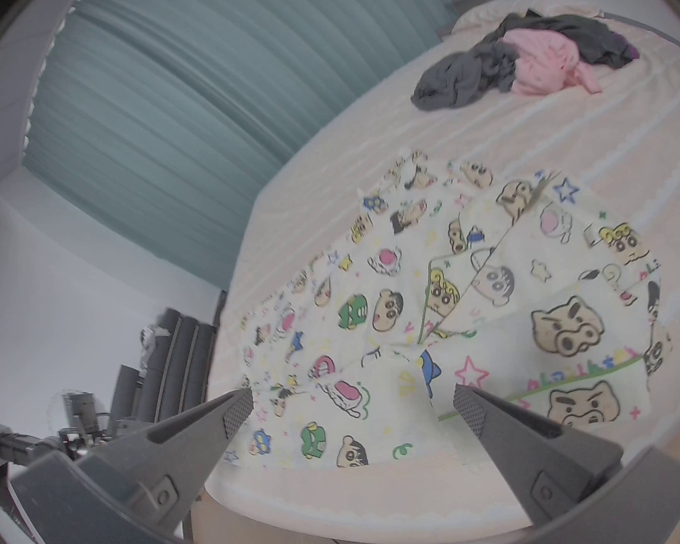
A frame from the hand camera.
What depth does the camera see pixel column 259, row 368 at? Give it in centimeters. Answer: 37.0 centimeters
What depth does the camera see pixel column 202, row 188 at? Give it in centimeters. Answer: 150.2 centimeters
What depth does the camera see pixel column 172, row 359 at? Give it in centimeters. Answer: 144.9 centimeters
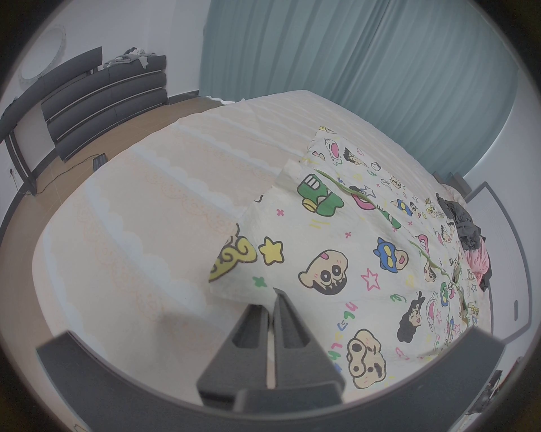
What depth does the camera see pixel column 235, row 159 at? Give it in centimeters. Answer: 16.8 centimeters
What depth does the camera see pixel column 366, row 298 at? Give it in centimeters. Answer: 10.0 centimeters
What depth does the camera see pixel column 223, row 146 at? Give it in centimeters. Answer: 18.0 centimeters
